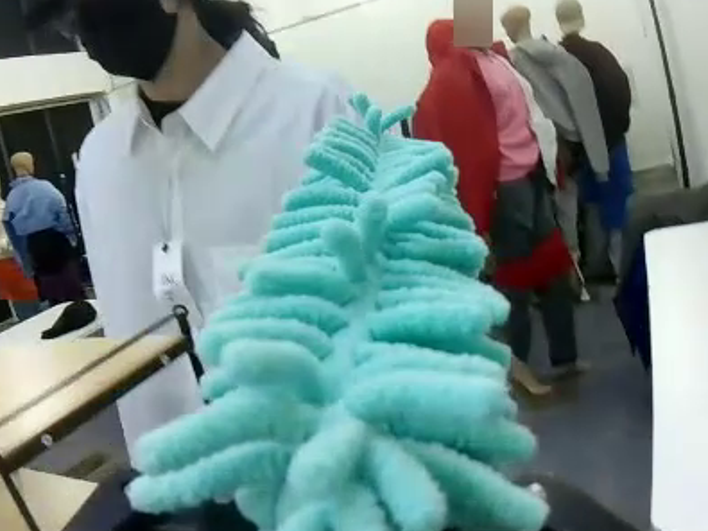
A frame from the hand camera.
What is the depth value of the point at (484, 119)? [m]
around 2.29 meters

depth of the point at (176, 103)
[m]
around 0.77 meters

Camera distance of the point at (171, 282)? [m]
around 0.73 meters

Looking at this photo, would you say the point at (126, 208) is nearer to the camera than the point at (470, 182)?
yes

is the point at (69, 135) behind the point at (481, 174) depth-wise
yes

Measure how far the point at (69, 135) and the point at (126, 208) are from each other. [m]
around 7.06 meters

